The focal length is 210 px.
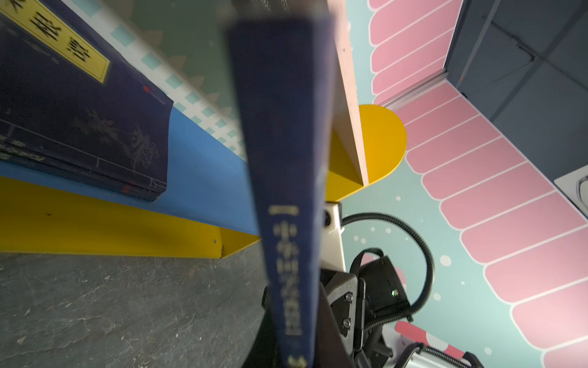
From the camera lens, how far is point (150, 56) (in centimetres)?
46.4

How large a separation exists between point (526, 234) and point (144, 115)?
977mm

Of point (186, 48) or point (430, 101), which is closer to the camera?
point (186, 48)

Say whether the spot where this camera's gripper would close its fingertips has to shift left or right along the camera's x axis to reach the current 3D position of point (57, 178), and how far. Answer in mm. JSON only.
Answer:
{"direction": "left", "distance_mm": 202}

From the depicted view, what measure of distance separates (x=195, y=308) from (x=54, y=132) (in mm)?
365

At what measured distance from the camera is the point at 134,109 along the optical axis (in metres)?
0.23

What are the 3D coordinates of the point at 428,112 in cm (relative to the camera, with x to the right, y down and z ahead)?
(53.8, -25.3, 84.7)

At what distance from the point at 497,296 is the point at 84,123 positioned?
94.7 cm

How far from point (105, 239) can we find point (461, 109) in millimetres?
1107

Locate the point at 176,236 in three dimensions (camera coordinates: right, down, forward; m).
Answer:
(-0.249, 0.113, 0.420)

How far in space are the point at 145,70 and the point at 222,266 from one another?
18.84 inches

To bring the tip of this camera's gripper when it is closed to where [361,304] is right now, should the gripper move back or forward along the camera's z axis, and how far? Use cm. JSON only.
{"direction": "forward", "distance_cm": 10.8}

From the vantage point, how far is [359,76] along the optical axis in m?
0.74

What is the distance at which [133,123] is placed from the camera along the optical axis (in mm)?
224

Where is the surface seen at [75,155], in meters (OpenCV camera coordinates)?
(-0.181, -0.017, 0.167)

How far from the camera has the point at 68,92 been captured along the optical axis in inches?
6.83

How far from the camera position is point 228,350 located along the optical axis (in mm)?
428

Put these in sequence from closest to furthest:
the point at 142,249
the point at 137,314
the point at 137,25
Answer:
the point at 137,314 → the point at 142,249 → the point at 137,25

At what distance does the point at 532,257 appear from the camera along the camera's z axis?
0.60m

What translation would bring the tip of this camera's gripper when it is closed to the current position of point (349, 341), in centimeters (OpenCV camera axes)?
(4.5, 8.1, 8.3)

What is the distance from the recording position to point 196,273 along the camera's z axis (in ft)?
1.44

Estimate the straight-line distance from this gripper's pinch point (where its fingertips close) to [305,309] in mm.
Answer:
52

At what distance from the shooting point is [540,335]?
0.55 metres

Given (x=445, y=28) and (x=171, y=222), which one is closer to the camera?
(x=171, y=222)

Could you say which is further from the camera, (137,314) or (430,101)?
(430,101)

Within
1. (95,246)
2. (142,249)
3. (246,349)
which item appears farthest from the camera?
(246,349)

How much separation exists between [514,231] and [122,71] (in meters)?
0.98
